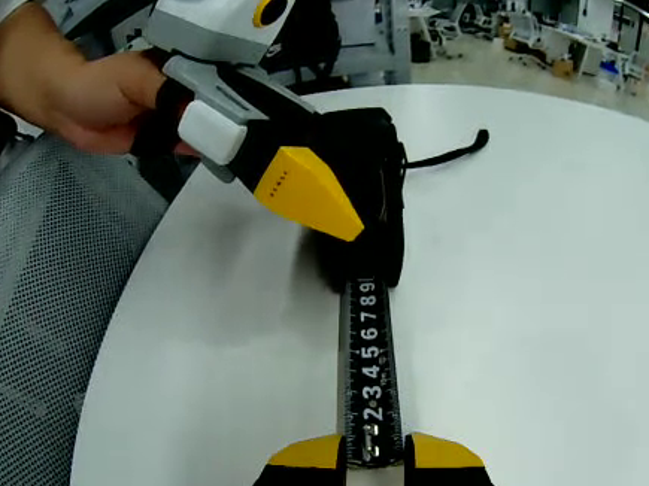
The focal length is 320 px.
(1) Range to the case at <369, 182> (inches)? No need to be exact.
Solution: 6
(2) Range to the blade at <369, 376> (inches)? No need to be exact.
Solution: 5
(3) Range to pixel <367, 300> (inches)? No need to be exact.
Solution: 6
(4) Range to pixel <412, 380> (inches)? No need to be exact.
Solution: 5
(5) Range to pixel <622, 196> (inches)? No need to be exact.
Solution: 8
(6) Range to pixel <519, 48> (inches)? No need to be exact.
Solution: 120
